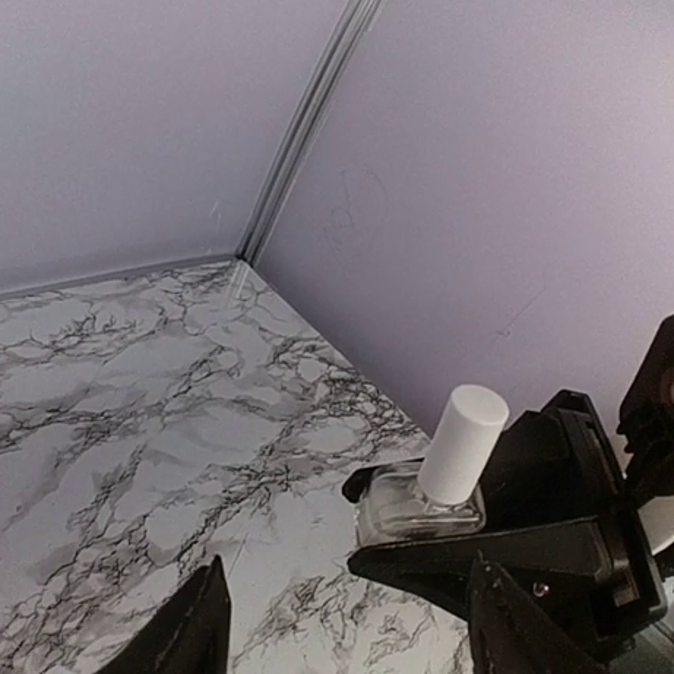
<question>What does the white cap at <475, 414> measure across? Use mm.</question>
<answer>~15 mm</answer>
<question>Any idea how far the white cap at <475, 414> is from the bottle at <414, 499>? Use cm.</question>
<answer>~3.7 cm</answer>
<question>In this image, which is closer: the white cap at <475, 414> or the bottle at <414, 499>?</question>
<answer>the white cap</answer>
